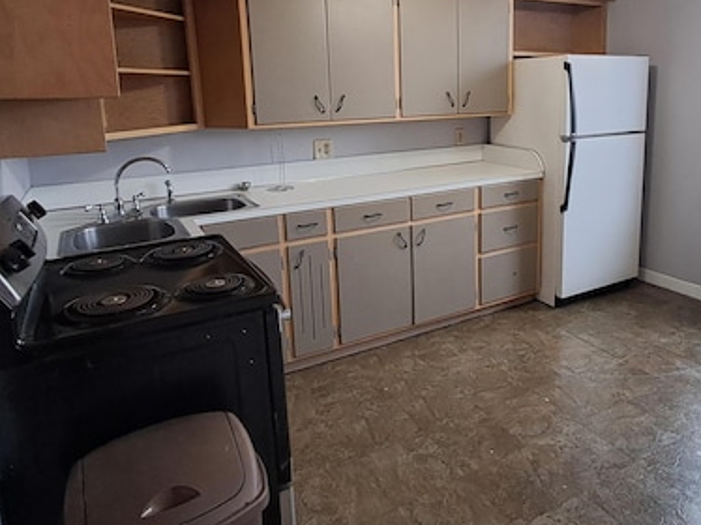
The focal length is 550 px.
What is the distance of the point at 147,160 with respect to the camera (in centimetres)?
294

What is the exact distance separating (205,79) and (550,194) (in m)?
2.19

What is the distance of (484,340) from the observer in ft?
10.6

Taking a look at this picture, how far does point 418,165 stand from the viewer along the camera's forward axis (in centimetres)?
371

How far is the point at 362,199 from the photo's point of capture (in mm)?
2951

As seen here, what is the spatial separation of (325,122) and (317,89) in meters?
0.19

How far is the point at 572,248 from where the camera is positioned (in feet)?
11.3

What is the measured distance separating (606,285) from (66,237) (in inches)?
127

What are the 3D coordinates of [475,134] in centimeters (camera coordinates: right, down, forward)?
(93, -96, 387)

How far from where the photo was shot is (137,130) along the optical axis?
2.72m

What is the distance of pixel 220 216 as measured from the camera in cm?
267

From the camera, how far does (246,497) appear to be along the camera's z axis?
121 cm

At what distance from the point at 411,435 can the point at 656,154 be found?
2692mm

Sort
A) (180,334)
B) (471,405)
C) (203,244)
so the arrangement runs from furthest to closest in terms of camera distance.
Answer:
(471,405) → (203,244) → (180,334)

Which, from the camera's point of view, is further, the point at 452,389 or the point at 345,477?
the point at 452,389

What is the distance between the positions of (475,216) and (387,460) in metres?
1.57

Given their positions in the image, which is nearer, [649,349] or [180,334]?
[180,334]

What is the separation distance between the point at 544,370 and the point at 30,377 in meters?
2.29

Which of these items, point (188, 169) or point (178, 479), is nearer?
point (178, 479)

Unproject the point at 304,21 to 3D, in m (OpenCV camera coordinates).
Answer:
(-0.24, -1.30, 2.85)

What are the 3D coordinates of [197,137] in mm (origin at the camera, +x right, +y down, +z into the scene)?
(-839, -712, 3118)

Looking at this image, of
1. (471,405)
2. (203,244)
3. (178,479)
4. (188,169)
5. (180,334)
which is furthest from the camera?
(188,169)

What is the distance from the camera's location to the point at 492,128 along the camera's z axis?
12.6 feet
